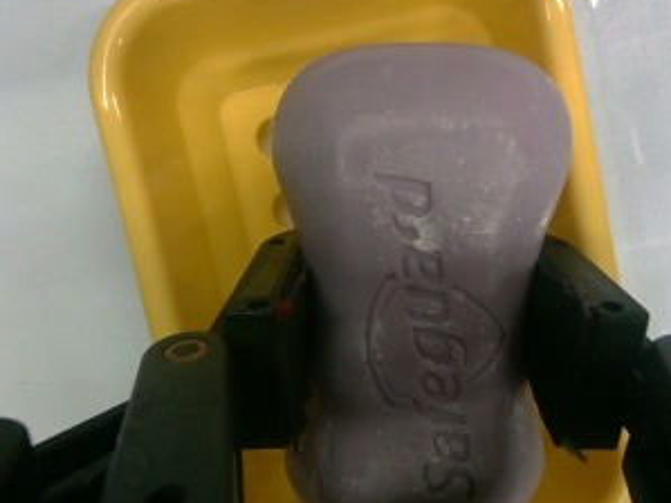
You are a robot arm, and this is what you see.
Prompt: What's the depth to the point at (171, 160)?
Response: 4.1 in.

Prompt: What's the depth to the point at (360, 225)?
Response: 2.6 in.

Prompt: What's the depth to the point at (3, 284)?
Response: 5.3 in.

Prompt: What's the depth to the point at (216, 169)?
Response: 4.5 in.

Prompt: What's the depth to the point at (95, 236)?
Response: 5.2 in.

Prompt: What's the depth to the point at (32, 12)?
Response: 5.1 in.

